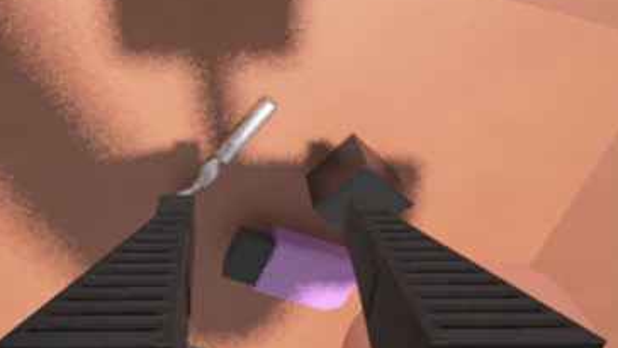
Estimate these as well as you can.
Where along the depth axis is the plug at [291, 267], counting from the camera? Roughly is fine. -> 21 centimeters
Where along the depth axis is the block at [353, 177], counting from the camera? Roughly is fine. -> 18 centimeters
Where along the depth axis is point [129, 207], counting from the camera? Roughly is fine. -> 21 centimeters
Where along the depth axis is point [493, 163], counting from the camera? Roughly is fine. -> 22 centimeters
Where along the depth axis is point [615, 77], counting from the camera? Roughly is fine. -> 20 centimeters
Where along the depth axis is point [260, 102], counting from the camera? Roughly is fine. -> 19 centimeters
